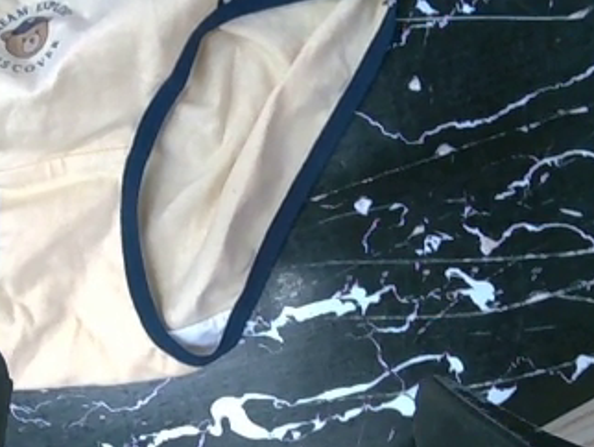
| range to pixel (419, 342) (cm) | 29 |
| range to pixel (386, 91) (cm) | 29 |
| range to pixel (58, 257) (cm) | 29 |
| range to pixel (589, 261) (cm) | 28 |
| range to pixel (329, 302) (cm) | 29 |
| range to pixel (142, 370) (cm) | 29 |
